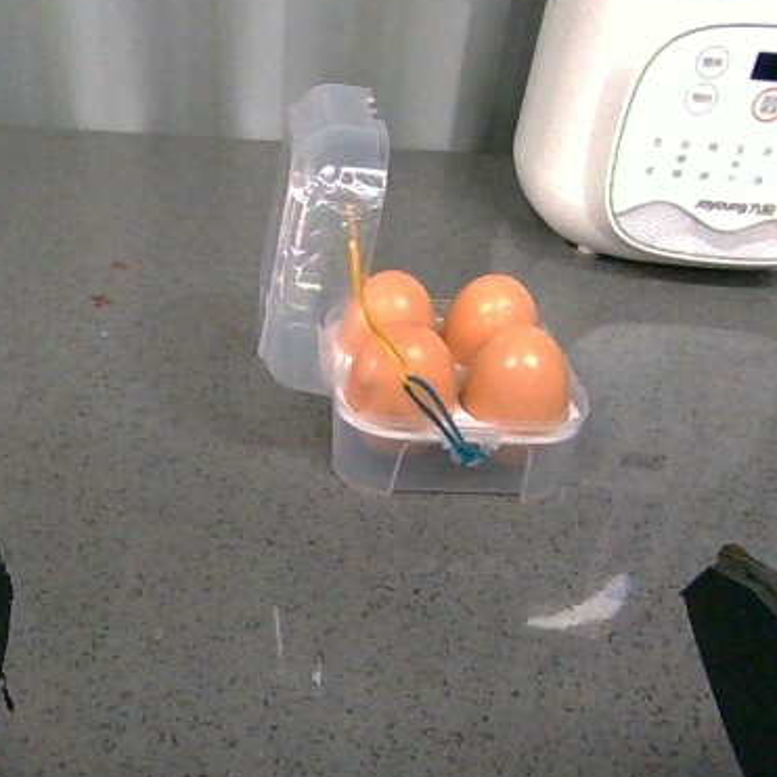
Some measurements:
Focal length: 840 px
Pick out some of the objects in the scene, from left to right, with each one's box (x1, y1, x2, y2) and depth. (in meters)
1. clear plastic egg carton: [258, 86, 589, 503], 0.267 m
2. brown egg: [341, 270, 438, 356], 0.345 m
3. brown egg: [346, 323, 459, 427], 0.315 m
4. brown egg: [444, 272, 538, 364], 0.350 m
5. brown egg: [461, 325, 572, 429], 0.313 m

